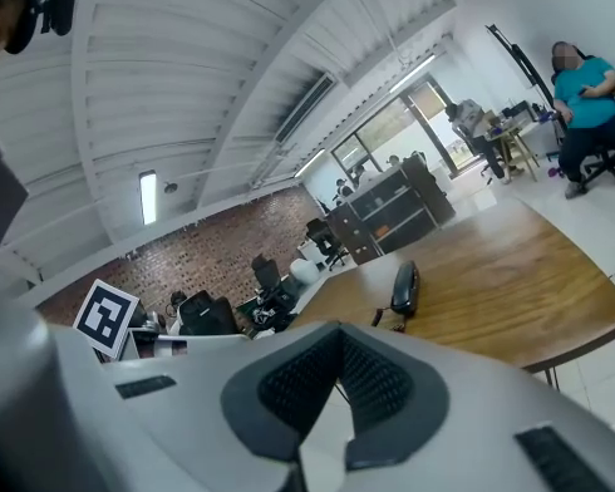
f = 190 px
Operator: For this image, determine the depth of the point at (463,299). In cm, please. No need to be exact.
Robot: 29
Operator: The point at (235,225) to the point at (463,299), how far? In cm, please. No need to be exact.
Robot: 402
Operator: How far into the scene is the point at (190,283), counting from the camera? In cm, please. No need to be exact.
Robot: 292
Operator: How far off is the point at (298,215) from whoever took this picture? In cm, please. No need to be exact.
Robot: 508
